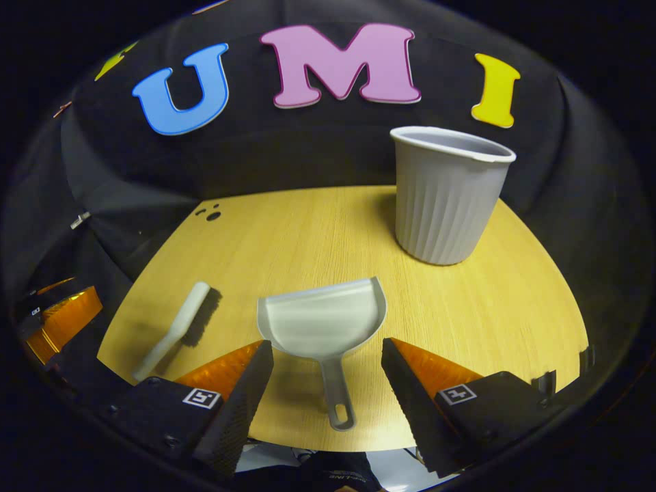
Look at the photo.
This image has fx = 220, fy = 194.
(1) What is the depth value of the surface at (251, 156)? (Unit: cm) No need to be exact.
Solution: 59 cm, roughly.
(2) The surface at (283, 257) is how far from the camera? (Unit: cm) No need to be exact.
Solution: Roughly 48 cm.
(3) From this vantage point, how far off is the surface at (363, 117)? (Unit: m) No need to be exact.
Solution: 0.47 m from the camera.
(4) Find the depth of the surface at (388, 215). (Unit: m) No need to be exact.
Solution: 0.55 m.
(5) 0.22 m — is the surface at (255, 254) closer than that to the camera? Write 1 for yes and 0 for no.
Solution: 0
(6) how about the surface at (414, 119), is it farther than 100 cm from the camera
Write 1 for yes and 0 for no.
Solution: 0
